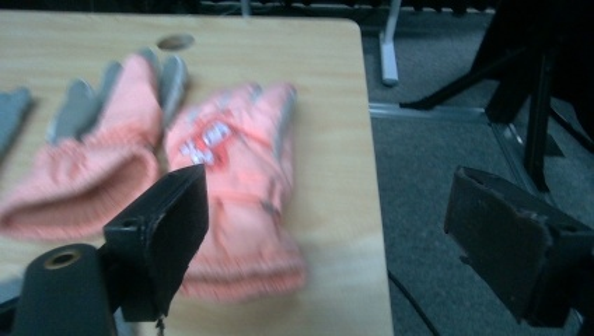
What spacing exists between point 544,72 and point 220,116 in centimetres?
116.0

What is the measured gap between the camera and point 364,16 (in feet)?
6.025

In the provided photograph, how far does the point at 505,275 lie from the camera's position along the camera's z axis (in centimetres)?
7.0

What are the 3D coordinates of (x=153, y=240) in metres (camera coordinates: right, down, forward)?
(-0.030, 0.015, 0.064)

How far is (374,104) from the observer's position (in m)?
1.261

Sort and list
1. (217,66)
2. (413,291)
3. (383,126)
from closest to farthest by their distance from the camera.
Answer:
(217,66) → (413,291) → (383,126)

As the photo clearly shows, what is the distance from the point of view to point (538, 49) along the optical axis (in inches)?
37.88

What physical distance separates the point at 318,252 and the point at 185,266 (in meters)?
0.139

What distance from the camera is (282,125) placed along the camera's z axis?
23.3 centimetres

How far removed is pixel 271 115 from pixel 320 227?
91mm

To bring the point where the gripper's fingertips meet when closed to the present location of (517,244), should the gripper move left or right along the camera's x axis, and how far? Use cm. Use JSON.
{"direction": "right", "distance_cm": 4.0}

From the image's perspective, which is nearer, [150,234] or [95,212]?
[150,234]

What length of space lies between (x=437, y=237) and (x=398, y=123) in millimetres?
494

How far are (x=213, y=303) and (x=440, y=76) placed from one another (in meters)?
1.500

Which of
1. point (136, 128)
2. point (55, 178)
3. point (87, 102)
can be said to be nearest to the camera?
point (55, 178)

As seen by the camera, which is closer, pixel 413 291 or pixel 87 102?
pixel 87 102

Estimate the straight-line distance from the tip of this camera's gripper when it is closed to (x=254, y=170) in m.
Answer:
0.088

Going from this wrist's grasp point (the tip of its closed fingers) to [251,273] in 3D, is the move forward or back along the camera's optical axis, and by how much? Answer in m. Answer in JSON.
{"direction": "forward", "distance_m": 0.046}

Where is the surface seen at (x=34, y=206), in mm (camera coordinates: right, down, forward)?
(-164, 24, 189)

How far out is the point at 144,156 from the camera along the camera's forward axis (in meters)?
0.207

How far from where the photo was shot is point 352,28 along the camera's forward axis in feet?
1.411

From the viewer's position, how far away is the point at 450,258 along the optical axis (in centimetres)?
82.5

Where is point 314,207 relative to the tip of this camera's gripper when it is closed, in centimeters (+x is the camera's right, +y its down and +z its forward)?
(0.5, 2.4, 11.9)

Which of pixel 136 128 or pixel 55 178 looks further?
pixel 136 128

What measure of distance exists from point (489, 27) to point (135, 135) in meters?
1.252

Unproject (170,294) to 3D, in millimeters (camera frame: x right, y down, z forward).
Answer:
(-30, 30, 71)

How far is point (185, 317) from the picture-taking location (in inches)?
7.07
